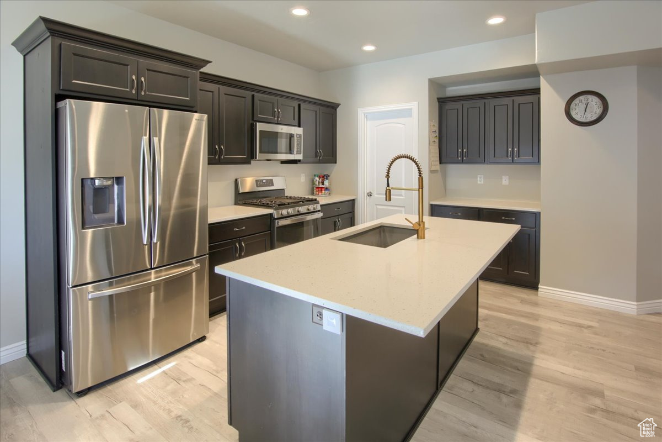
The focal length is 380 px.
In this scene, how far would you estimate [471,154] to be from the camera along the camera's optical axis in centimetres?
464

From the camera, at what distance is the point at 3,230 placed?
259cm

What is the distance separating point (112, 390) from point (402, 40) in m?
4.02

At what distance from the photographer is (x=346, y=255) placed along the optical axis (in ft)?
6.59

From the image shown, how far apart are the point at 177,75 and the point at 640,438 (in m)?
3.46

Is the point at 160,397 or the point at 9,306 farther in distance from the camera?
the point at 9,306

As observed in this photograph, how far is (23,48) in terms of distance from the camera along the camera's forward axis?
2439 mm

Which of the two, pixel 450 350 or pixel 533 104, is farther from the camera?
pixel 533 104

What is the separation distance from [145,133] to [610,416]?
3.16 meters

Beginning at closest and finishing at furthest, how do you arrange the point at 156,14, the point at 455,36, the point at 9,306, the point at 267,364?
the point at 267,364 → the point at 9,306 → the point at 156,14 → the point at 455,36

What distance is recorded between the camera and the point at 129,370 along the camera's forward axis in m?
2.48

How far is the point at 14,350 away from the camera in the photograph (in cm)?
268

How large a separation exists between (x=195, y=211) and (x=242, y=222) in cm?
74

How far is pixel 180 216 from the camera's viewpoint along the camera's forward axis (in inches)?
105

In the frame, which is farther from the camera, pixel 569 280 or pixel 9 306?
pixel 569 280

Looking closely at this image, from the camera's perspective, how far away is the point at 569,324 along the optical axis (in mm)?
3270

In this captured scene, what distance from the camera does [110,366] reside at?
93.7 inches

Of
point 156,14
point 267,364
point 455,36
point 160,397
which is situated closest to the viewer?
point 267,364

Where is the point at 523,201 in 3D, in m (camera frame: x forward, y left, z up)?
(4.59, -2.32, 0.23)

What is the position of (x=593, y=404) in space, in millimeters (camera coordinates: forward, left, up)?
(2186, -1507, -1049)

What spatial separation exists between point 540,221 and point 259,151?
9.82 feet

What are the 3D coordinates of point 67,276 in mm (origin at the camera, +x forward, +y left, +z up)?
(2193, 1519, -319)

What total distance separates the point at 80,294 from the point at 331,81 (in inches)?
165
